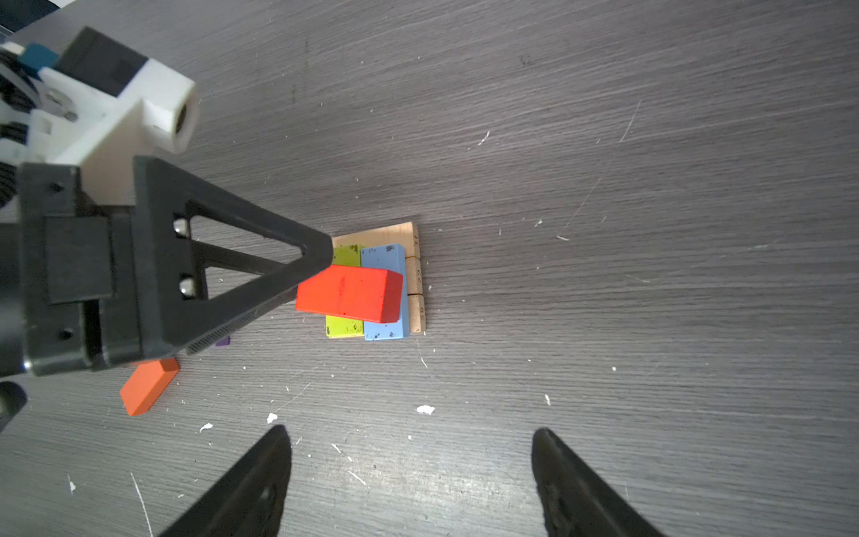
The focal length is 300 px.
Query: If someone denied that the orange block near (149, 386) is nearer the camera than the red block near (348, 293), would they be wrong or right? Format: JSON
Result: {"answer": "right"}
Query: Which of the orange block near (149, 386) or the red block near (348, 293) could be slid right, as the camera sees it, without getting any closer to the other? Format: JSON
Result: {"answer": "the red block"}
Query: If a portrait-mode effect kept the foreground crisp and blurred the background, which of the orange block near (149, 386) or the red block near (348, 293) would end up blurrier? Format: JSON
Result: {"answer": "the orange block"}
